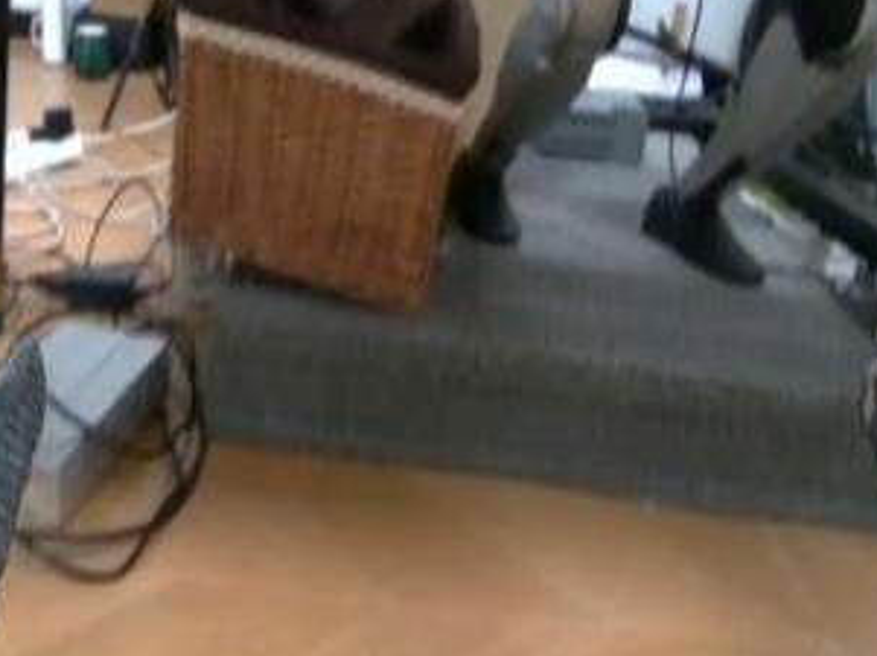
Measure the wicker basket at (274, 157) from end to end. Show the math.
Physical size ≈ 28.8 cm
Endpoints: (178, 131), (442, 204)
Size in the image = √((442 − 178)² + (204 − 131)²) = 274 px
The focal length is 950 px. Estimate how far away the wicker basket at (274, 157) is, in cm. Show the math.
Depth = focal length × physical size / size in the image = 950 × 28.8 / 274 = 99.9 cm
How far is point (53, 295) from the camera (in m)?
1.27
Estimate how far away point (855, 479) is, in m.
0.99
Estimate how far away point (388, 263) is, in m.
1.03
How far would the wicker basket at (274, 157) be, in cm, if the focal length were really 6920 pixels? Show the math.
Depth = focal length × physical size / size in the image = 6920 × 28.8 / 274 = 727.4 cm
